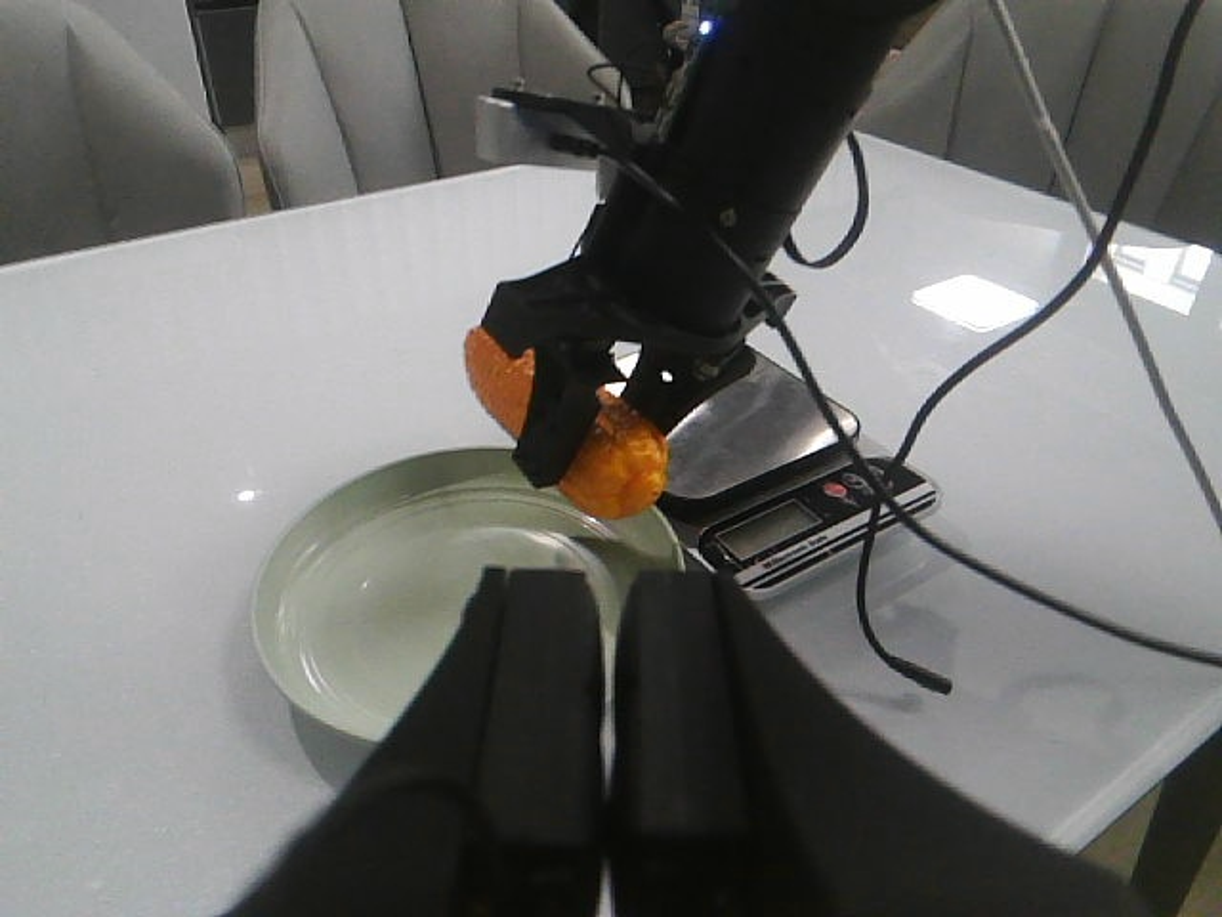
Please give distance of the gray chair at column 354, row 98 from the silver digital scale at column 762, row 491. 898 mm
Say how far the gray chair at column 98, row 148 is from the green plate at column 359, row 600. 797 mm
